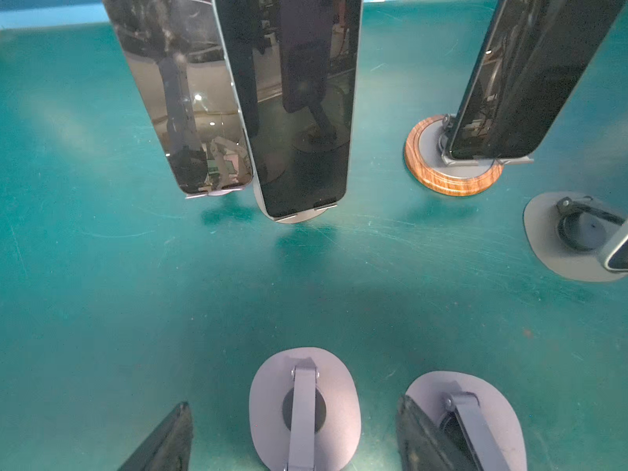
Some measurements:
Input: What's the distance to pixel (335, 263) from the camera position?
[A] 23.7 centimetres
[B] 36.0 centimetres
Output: [A] 23.7 centimetres
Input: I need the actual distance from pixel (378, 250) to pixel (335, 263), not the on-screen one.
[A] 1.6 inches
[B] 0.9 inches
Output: [A] 1.6 inches
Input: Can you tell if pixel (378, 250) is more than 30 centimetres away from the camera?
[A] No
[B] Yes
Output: [A] No
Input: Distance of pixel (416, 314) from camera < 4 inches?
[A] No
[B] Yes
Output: [A] No
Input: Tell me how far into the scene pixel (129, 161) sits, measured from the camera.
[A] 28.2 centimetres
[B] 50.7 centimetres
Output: [A] 28.2 centimetres
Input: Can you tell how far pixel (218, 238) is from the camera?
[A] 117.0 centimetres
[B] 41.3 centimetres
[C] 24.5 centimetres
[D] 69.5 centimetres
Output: [C] 24.5 centimetres
